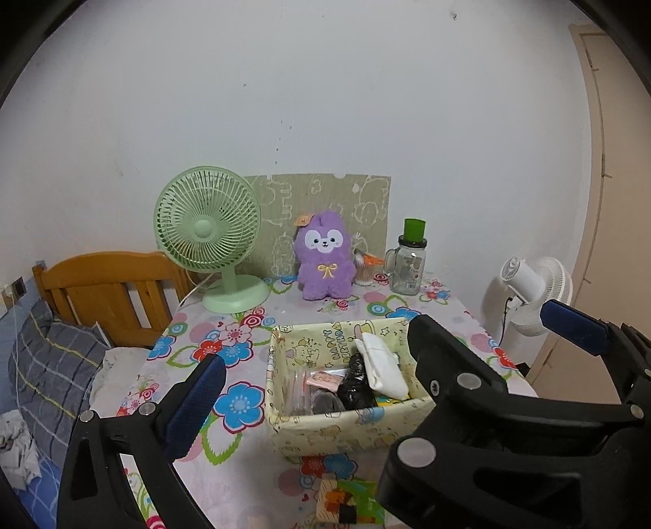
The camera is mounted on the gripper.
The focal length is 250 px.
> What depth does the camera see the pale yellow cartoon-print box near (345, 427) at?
215 mm
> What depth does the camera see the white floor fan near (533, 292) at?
609 mm
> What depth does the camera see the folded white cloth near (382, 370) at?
282 mm
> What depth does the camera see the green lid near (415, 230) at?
549 mm
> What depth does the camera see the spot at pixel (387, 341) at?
364 mm
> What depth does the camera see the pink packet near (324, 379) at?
306 mm
